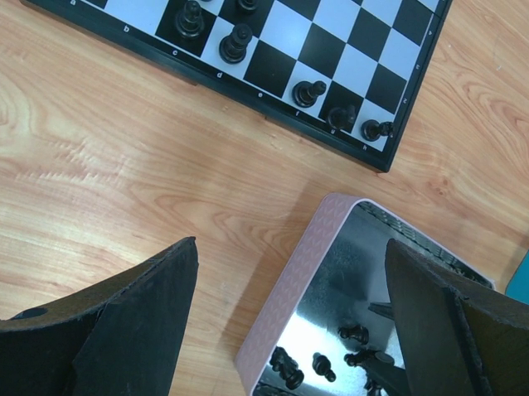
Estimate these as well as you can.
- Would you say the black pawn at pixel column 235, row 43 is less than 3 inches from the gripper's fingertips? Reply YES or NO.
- NO
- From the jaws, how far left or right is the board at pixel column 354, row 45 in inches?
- About 1.9 inches to the right, I think.
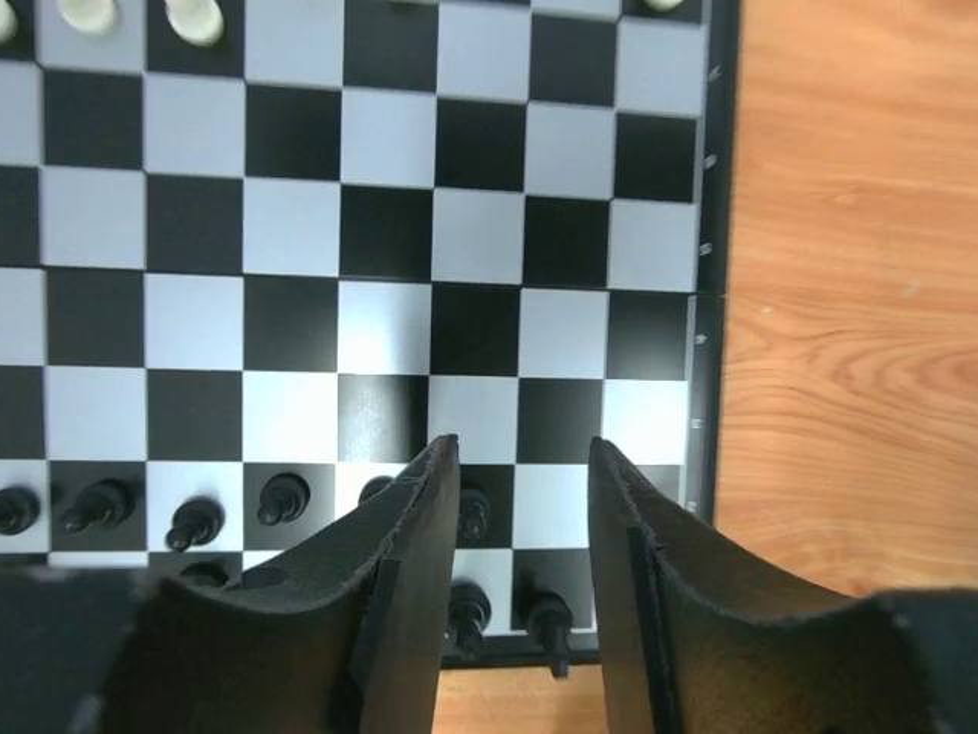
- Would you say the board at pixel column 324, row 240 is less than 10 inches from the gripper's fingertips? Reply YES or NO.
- YES
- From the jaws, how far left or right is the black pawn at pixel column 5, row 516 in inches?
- About 6.5 inches to the left, I think.
